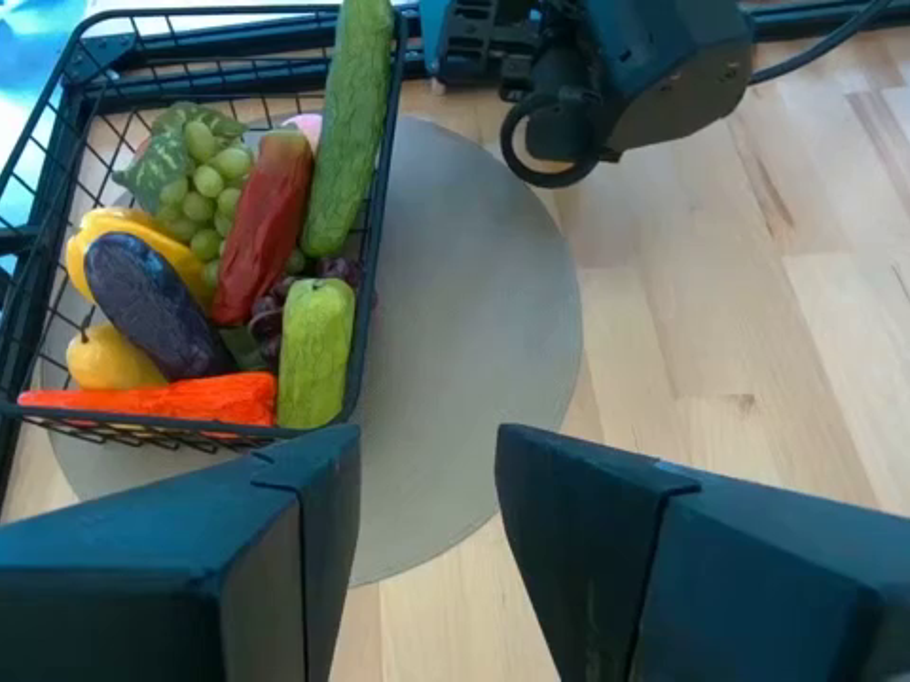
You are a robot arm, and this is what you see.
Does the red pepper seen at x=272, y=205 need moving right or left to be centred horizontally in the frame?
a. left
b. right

b

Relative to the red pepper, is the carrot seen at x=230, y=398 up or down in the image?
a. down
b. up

a

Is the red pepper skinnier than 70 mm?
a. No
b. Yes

b

